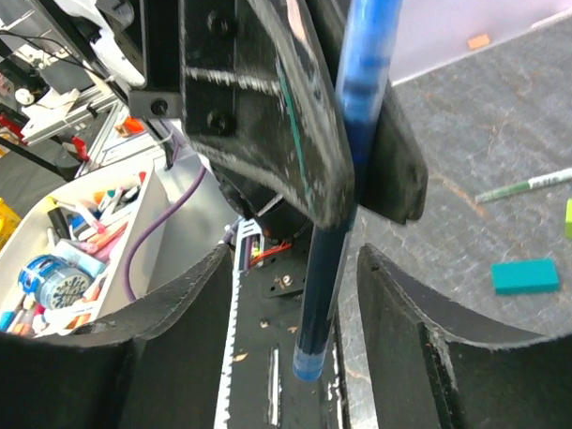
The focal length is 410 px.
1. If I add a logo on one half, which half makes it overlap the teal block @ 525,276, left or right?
Right.
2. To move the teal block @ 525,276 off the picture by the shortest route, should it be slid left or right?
Right.
